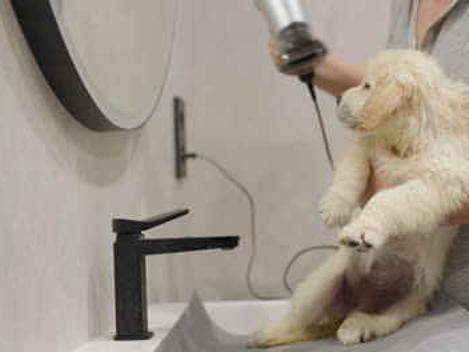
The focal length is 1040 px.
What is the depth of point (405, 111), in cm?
121.0
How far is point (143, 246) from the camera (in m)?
1.346
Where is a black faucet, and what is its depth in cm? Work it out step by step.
Pixel: (136, 268)
Edges: (113, 338), (183, 210)
Size in pixels = √((183 − 113)² + (338 − 210)²) = 146 px
Actual size ≈ 18.8 cm
Distance from the camera = focal length × actual size ÷ size in pixels = 1040 × 18.8 ÷ 146 = 133.9 cm
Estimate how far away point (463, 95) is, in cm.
123.4
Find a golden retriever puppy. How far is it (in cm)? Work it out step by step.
Pixel: (400, 214)
Edges: (339, 339), (437, 64)
Size in pixels = √((437 − 339)² + (339 − 64)²) = 292 px
Actual size ≈ 34.4 cm
Distance from the camera = focal length × actual size ÷ size in pixels = 1040 × 34.4 ÷ 292 = 122.5 cm
